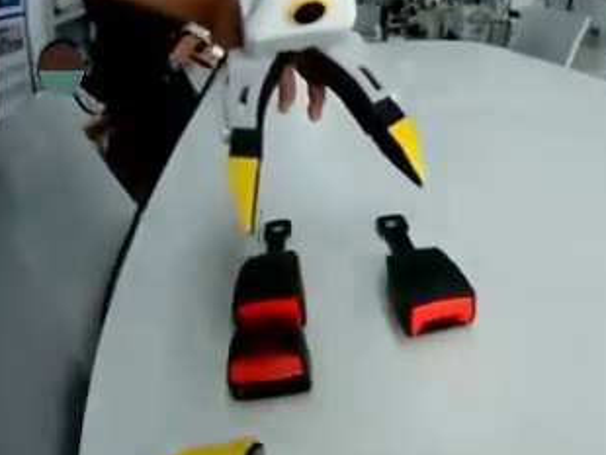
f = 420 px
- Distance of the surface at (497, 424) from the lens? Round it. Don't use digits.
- nineteen centimetres
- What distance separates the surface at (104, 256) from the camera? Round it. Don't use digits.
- forty-one centimetres
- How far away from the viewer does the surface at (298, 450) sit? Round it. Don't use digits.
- twenty-one centimetres
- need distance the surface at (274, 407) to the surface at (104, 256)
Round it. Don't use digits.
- twenty-eight centimetres
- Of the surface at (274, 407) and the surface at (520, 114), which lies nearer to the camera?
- the surface at (274, 407)
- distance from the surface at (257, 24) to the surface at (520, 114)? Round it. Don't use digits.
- sixty centimetres
